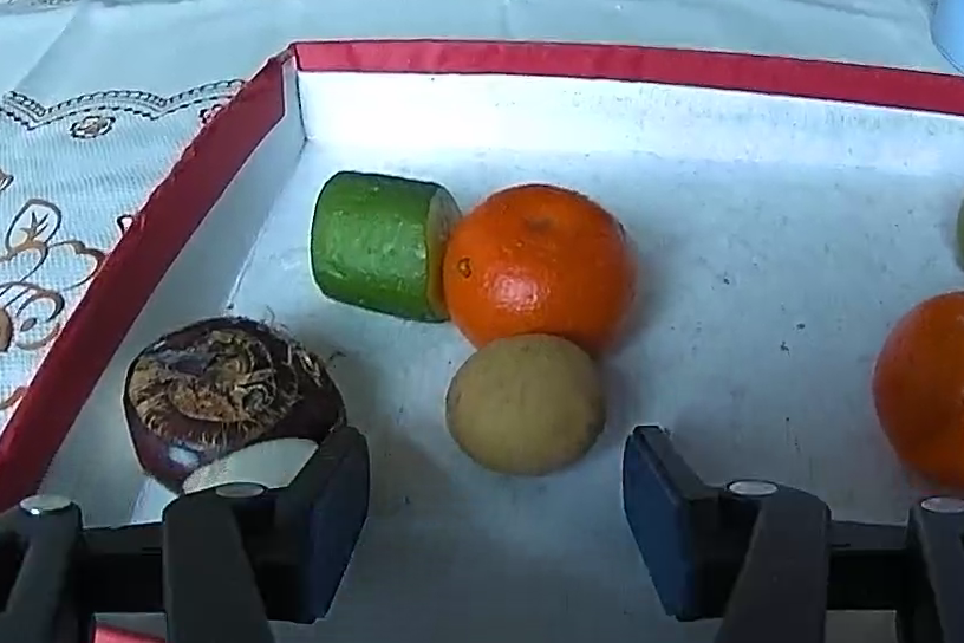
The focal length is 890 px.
When the wrist drifts right in the image from above the dull tan round fruit seen at (523, 402), is it going away from or toward the green cucumber chunk? -> Away from
After a quarter turn clockwise of the image, which of the green cucumber chunk or the dull tan round fruit seen at (523, 402) lies closer to the left edge? -> The dull tan round fruit
A curtain drawn sideways across the camera's view hides the green cucumber chunk sooner than the dull tan round fruit seen at (523, 402). Was it drawn from the left or right? -> Left
